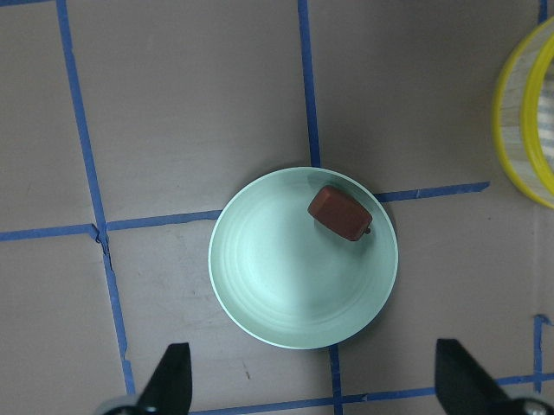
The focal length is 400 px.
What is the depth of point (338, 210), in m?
0.391
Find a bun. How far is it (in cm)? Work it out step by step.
Location: (339, 213)
Opposite edges: (316, 196), (369, 233)
Size in the image = sqrt((369 - 316)^2 + (233 - 196)^2) = 65 px
Physical size ≈ 6.8 cm
Distance = focal length * physical size / size in the image = 400 * 6.8 / 65 = 41.8 cm
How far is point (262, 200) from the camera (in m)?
0.427
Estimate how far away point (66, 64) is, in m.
0.409
